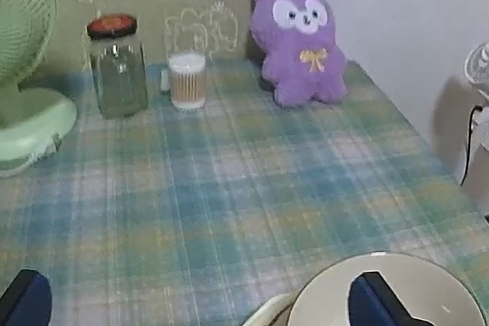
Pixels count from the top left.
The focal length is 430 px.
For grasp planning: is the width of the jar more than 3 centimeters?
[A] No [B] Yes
[B] Yes
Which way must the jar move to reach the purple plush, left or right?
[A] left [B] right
[B] right
